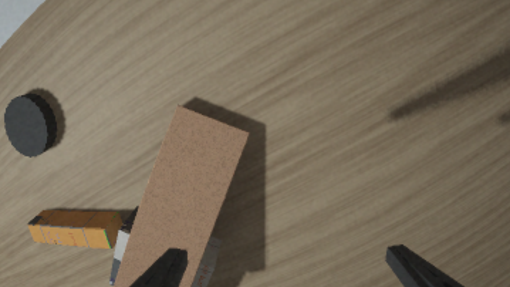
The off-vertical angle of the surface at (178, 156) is 69 degrees.
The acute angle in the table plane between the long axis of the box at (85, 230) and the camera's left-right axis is 6 degrees.
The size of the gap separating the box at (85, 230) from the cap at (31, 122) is 1.9 inches.
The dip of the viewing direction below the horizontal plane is 71 degrees.
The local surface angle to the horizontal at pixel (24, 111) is 0 degrees.
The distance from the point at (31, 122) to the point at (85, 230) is 3.2 inches.
